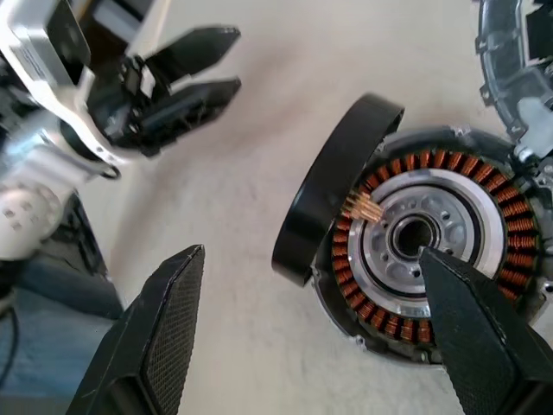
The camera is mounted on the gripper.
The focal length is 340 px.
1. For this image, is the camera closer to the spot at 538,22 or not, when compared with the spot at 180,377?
no
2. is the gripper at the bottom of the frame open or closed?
It's open, with its two fingers spread wide apart.
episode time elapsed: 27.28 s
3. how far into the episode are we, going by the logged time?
27.28 s
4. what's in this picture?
A wrist camera view of a light tabletop with an exposed motor ringed by copper coils, a black ring leaning on it, black gripper fingers at the bottom edge and another robot arm at the upper left.
